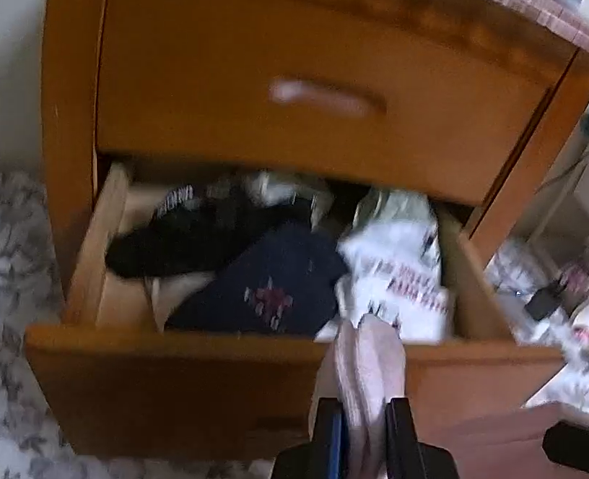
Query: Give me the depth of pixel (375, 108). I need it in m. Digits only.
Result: 0.351
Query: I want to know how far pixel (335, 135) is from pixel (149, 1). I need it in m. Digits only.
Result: 0.188
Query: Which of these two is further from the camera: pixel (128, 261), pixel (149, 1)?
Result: pixel (128, 261)
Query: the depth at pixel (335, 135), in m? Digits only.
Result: 0.366
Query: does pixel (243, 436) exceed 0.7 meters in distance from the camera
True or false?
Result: false
